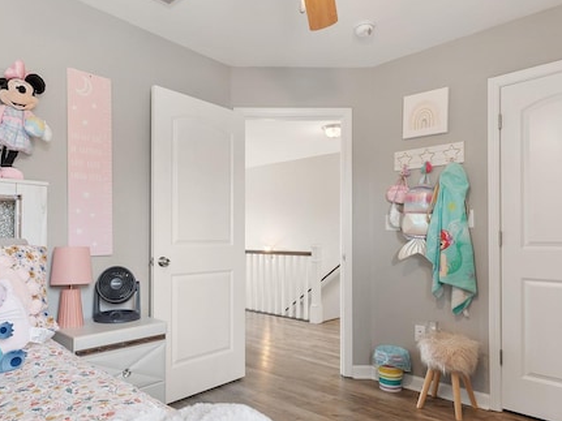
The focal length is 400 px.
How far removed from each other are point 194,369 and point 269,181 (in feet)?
15.4

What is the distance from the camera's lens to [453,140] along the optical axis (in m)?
2.85

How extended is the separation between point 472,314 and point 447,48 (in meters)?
1.82

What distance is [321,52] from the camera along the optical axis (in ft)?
9.78

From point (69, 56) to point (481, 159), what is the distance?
260 centimetres

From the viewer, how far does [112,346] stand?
6.34 ft

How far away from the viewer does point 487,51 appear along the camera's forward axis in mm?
2747

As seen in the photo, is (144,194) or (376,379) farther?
(376,379)

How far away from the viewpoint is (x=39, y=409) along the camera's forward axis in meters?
0.99

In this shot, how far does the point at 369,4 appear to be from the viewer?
94.8 inches

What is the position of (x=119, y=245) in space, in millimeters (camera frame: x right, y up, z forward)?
(-1005, -220, 2402)

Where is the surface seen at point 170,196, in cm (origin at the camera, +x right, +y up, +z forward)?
(-73, 9, 259)

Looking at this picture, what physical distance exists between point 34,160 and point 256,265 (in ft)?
13.2

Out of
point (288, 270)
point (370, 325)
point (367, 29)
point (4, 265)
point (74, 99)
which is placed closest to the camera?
point (4, 265)

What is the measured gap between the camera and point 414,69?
3.05 m

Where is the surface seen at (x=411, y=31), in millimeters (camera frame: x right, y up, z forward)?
(842, 1162, 2751)

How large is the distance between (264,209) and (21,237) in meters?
5.29

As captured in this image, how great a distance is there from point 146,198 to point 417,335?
2128mm

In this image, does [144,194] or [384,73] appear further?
[384,73]

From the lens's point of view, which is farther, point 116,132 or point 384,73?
point 384,73

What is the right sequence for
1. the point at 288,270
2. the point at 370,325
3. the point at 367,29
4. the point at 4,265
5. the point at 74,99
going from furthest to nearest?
the point at 288,270 → the point at 370,325 → the point at 367,29 → the point at 74,99 → the point at 4,265

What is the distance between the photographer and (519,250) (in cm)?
256

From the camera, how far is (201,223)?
9.06ft
